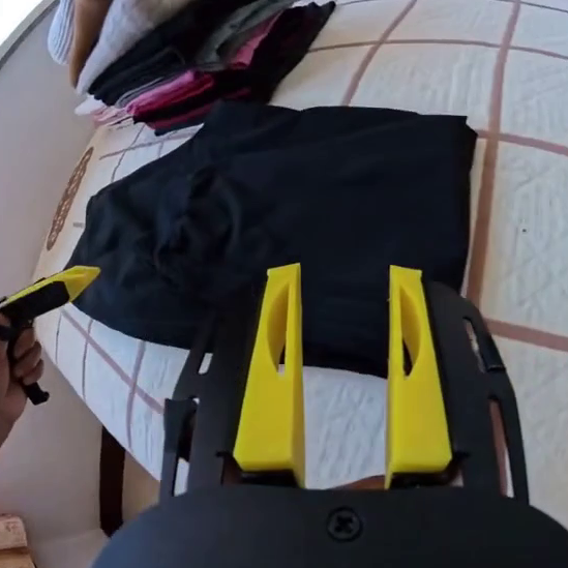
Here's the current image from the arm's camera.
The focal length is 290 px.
Q: Can you see whether the surface at (x=92, y=314) or the surface at (x=536, y=139) is farther from the camera?
A: The surface at (x=92, y=314)
Q: The surface at (x=549, y=387) and the surface at (x=401, y=473): which is further from the camera?
A: The surface at (x=549, y=387)
Q: Work out how far the surface at (x=500, y=273) is from the camera's viewpoint.
A: 18.5 cm
Q: Please give distance of the surface at (x=549, y=387) from the surface at (x=536, y=139).
A: 23.8 cm
Q: The surface at (x=552, y=91) is how far from the camera?
A: 19.0 cm
Q: Compute the depth of the surface at (x=512, y=335) in camera coordinates.
A: 16.8 cm
